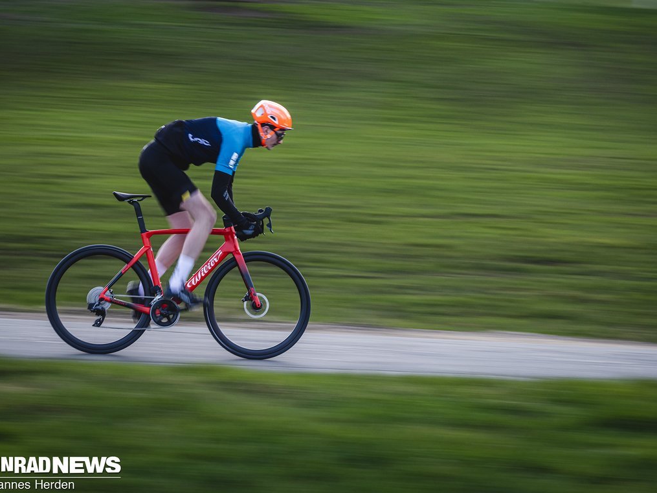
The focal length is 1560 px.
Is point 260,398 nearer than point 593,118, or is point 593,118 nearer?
point 260,398

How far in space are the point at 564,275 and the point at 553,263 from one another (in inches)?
23.3

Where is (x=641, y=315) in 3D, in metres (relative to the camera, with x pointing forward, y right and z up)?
(15.72, 3.15, -0.70)

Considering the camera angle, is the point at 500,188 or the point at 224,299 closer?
the point at 224,299

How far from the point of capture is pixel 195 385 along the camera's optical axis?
10647 millimetres

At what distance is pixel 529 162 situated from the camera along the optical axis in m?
25.2

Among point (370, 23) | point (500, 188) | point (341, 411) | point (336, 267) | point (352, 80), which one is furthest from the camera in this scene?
point (370, 23)

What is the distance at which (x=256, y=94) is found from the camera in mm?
31310

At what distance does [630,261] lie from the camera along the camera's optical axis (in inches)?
724

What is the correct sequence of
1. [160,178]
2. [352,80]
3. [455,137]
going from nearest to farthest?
[160,178], [455,137], [352,80]

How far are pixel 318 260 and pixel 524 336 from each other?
4.01 m

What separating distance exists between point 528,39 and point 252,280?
27703mm

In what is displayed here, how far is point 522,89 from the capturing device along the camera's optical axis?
32.8 meters

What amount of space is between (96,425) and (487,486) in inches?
94.2

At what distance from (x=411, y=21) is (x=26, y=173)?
20.8 meters

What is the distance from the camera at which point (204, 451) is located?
348 inches

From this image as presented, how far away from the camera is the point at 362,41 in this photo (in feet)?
125

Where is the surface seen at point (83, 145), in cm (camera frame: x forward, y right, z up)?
(2492, -390, 161)

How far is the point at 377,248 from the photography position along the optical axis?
1886 centimetres

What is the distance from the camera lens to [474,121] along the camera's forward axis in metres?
29.2

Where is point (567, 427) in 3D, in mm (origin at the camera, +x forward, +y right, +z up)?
(9885, 1510, -1146)

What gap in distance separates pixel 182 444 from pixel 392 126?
65.1ft

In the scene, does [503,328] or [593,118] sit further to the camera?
[593,118]
